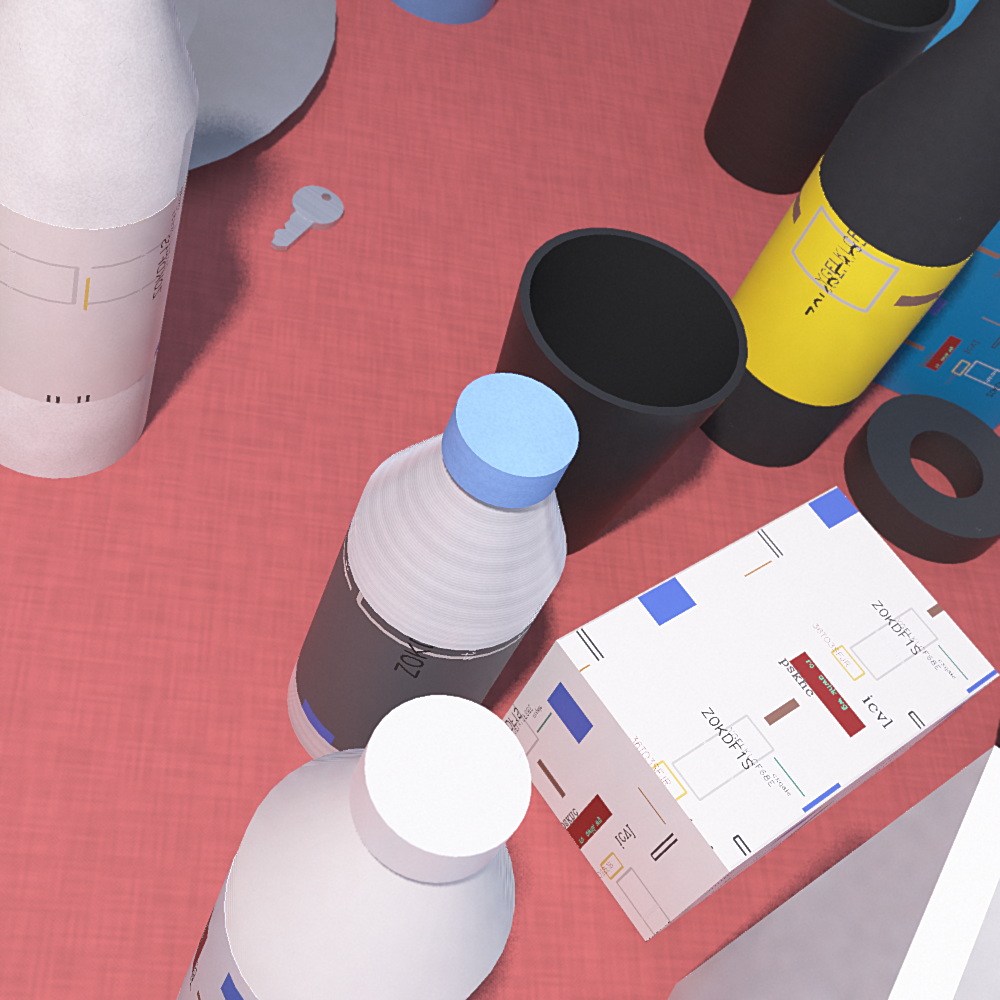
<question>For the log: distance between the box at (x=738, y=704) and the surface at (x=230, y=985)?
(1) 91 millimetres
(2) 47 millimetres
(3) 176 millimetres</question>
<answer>(3)</answer>
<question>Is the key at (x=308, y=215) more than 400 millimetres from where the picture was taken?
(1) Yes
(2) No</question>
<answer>(1)</answer>
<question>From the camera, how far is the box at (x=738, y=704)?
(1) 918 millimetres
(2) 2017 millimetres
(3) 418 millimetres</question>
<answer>(3)</answer>
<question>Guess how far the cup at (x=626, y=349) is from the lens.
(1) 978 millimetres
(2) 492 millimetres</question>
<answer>(2)</answer>
